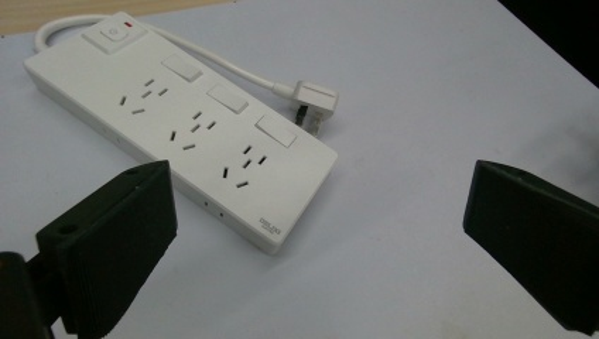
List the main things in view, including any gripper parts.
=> Power strip, cord with plug, tabletop, two gripper fingers
Where along the depth axis is the spot at column 423, row 88, counting from the camera? Give it in cm. Number only.
=> 32.3
Depth of the spot at column 165, row 139 from the viewer? Give it in cm. Number only.
=> 20.4
what is distance of the plug @ column 315, row 103 to the camera
Give it in cm. Number only.
=> 24.1
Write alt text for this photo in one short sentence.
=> A white power strip with its cord and plug lies on a pale surface between two dark gripper fingers.
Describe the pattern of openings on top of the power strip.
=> Three groups of dark narrow slots
